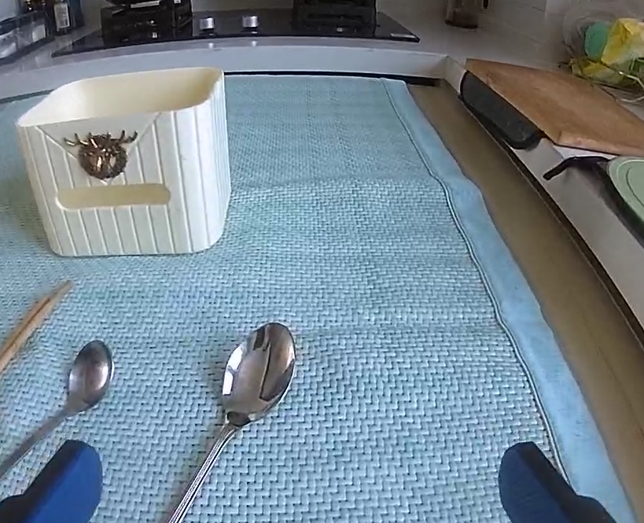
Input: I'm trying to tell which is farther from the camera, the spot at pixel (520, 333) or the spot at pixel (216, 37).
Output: the spot at pixel (216, 37)
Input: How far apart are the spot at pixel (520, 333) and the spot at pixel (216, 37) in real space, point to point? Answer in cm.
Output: 79.8 centimetres
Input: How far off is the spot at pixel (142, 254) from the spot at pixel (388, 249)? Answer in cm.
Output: 20.8 centimetres
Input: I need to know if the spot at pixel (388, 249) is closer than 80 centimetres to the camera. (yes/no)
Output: yes
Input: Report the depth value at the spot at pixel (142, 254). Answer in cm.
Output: 38.6 centimetres
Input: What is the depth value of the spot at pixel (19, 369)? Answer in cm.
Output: 27.3 centimetres
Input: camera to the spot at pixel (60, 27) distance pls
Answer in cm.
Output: 108.9 centimetres
